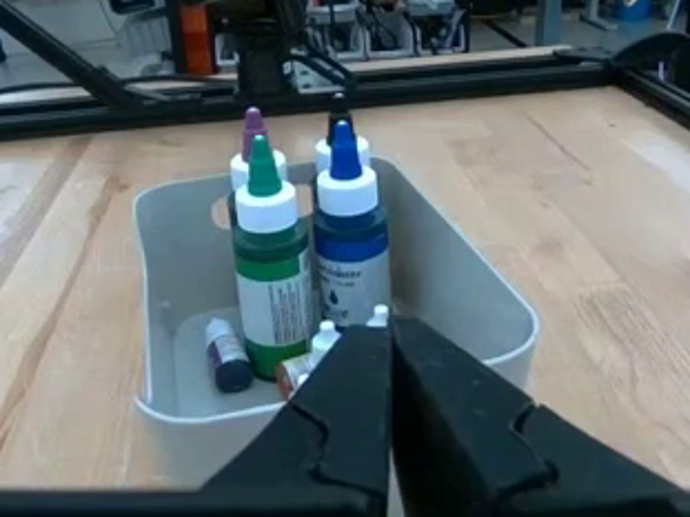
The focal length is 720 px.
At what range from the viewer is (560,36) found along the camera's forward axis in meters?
2.62

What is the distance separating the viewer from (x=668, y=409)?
1.085 ft

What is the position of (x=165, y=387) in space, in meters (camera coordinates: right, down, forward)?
(-0.080, 0.057, 0.320)

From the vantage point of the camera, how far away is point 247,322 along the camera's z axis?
0.35 meters

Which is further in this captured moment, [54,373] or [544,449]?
[54,373]

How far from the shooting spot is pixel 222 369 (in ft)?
1.13

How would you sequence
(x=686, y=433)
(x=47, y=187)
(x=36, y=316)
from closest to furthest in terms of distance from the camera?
(x=686, y=433)
(x=36, y=316)
(x=47, y=187)

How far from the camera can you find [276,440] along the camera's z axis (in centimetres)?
6.7

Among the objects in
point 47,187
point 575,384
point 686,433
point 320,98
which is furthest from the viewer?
point 320,98

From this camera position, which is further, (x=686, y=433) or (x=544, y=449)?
(x=686, y=433)

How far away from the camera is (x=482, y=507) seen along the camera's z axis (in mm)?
62

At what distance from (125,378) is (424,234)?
170 mm

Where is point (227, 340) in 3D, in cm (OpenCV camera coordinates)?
(-6.0, 4.1, 36.3)

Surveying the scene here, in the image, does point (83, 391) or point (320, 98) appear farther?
point (320, 98)

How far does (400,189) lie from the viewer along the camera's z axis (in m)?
0.36

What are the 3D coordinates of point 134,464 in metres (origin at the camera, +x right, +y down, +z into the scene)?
(-0.093, 0.090, 0.316)

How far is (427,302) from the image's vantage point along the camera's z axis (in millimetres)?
351

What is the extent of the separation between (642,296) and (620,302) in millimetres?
16

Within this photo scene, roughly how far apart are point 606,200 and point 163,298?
1.042 ft

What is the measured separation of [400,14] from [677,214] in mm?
1892

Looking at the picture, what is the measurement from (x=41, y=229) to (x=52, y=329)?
0.465 feet

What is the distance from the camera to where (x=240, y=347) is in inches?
14.19

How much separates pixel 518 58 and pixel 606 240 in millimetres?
396
